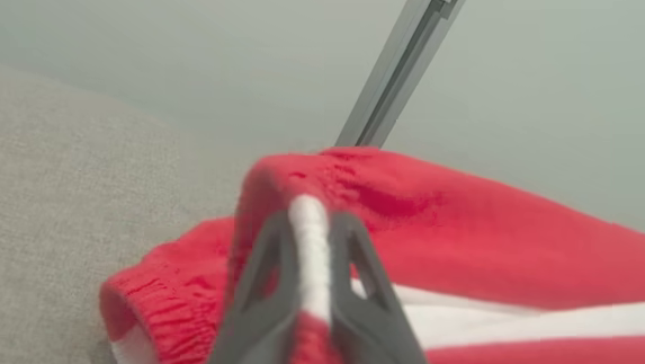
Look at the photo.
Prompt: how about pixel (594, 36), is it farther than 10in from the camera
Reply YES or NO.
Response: YES

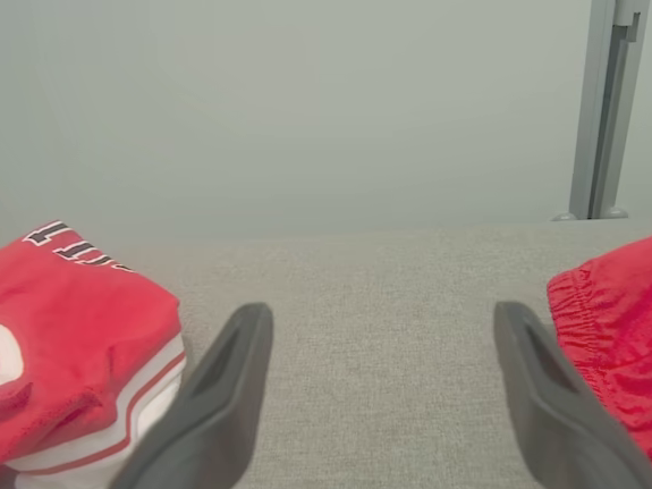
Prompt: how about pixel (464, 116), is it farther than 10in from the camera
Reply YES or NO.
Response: YES

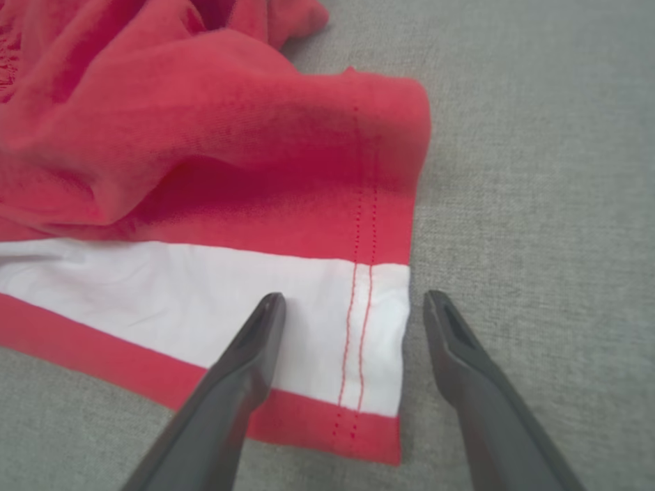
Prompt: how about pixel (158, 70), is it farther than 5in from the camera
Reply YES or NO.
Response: NO

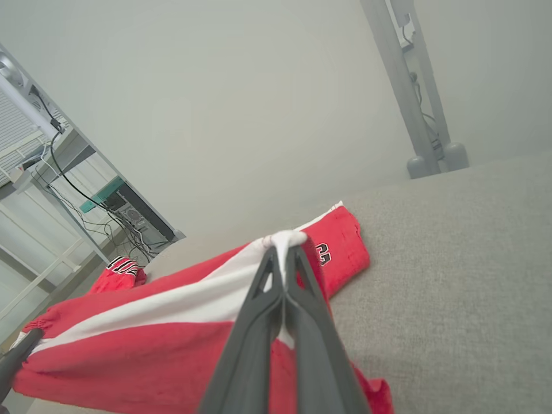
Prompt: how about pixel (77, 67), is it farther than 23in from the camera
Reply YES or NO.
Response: YES

